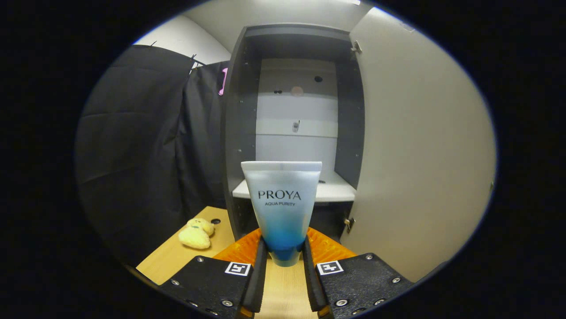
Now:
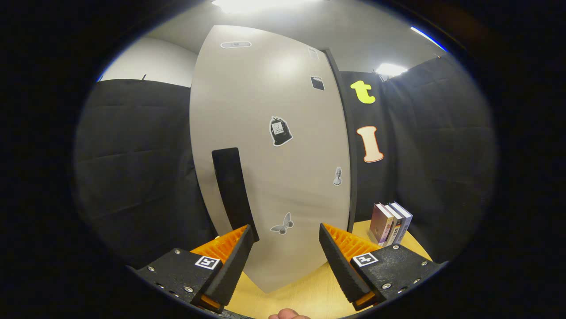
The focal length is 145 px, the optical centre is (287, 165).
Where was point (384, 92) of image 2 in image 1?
hidden
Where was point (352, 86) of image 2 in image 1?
hidden
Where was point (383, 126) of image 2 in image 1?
hidden
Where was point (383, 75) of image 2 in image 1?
hidden
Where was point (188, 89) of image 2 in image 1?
[189, 56]
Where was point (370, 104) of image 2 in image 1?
hidden
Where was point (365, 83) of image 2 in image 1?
hidden
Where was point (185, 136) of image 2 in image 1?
[173, 102]
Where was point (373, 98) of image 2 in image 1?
hidden
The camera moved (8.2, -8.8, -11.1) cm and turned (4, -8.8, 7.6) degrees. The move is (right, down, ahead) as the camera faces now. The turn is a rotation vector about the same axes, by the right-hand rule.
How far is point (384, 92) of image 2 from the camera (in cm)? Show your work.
In image 1: hidden, so can't triangulate
Estimated depth ~ 87.1 cm
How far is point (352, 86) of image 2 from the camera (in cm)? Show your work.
In image 1: hidden, so can't triangulate
Estimated depth ~ 93.2 cm
